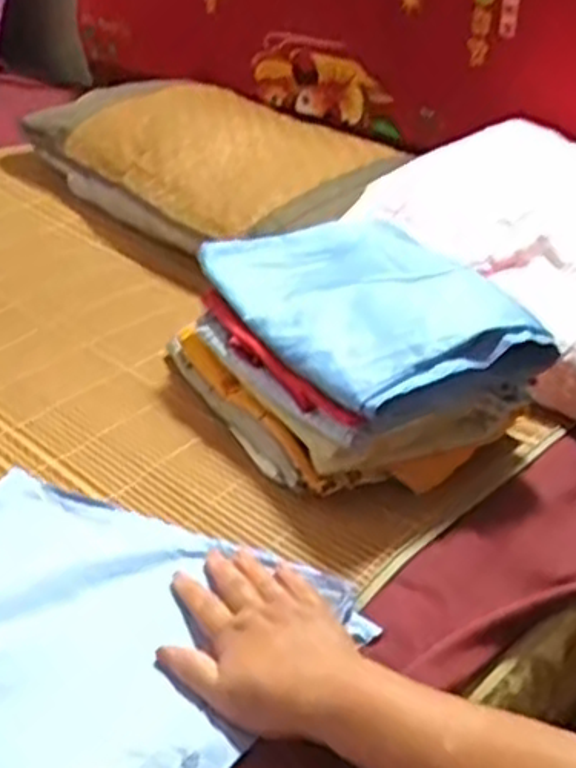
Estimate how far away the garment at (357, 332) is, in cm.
77.3
